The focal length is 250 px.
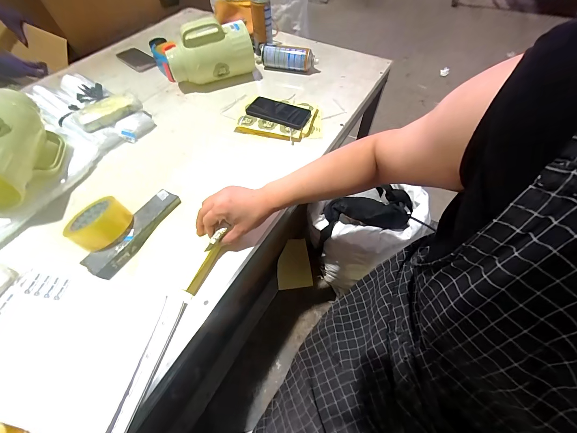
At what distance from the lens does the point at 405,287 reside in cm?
38.1

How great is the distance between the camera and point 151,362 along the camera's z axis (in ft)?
1.23

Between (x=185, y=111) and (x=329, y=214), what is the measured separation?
523 millimetres

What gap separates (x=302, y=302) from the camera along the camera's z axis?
2.941 feet

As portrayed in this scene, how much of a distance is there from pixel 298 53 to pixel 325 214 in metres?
0.55

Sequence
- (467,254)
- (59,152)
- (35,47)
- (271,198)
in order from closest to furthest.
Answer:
(467,254) < (271,198) < (59,152) < (35,47)

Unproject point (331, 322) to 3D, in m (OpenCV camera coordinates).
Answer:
(0.075, 0.186, 0.435)

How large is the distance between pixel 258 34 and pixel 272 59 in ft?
0.37

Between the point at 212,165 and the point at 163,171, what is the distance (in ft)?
0.44

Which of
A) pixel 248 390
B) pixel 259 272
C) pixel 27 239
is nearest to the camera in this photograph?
pixel 27 239

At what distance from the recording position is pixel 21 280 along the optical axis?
44.1cm

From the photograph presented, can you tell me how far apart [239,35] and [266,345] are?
3.213ft

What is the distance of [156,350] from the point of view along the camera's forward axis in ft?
1.26

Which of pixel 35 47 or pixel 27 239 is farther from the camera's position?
pixel 35 47

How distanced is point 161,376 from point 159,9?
5.236 feet

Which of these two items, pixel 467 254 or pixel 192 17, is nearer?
pixel 467 254

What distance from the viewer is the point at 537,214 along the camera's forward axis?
0.531 ft

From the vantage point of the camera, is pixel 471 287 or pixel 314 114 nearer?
pixel 471 287

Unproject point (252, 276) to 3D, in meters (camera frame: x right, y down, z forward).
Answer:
(-0.128, 0.213, 0.883)

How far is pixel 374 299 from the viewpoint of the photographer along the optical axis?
41.4cm

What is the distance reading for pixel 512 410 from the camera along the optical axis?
0.821 ft

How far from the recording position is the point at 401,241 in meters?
0.67

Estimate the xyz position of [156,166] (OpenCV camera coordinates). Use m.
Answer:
(-0.367, -0.139, 0.690)
